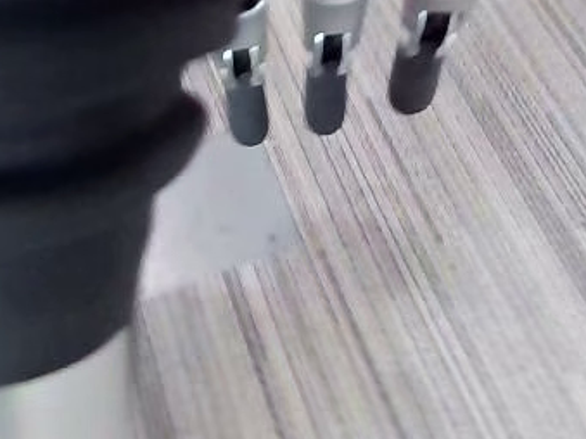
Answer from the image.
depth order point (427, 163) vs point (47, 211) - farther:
point (427, 163)
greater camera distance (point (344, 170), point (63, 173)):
point (344, 170)
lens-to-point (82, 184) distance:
4 in
